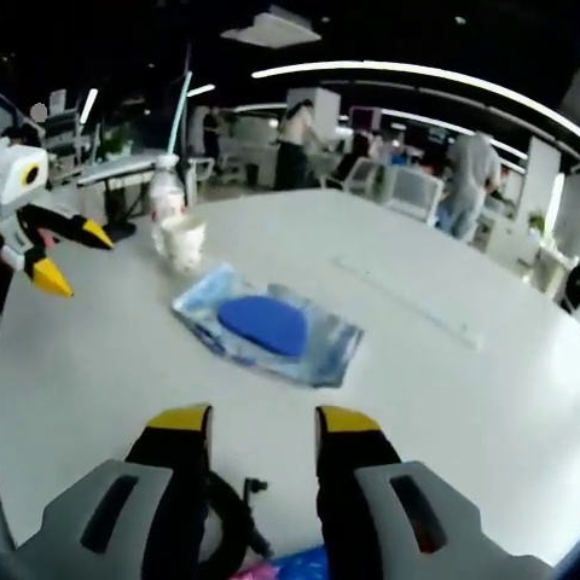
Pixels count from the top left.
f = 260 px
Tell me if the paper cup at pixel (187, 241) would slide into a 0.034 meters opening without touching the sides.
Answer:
no
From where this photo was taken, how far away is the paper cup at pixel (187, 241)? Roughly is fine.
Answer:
roughly 33 centimeters
